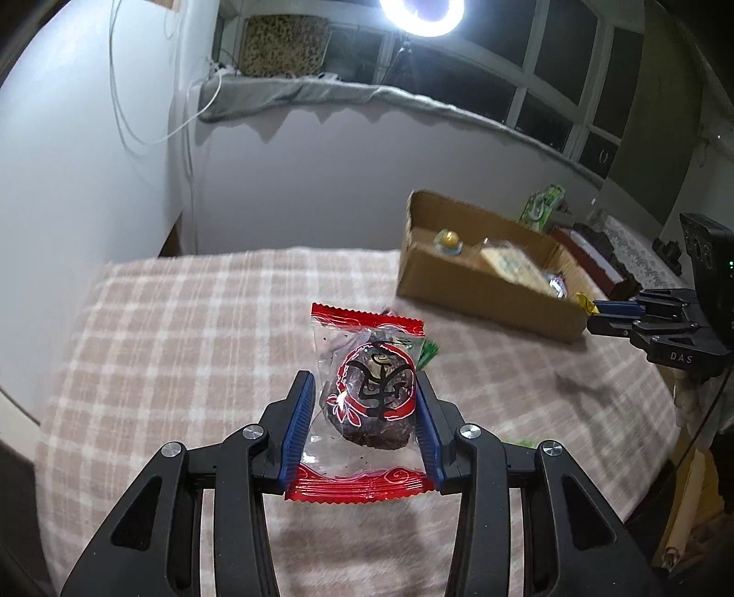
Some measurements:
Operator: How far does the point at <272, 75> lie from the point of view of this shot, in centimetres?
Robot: 84.2
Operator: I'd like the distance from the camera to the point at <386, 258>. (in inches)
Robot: 13.5
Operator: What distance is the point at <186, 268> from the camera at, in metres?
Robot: 0.267
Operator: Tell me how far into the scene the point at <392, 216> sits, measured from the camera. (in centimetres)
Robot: 78.5
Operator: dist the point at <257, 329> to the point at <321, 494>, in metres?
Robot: 0.178
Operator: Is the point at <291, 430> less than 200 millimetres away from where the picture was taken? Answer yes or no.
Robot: Yes.
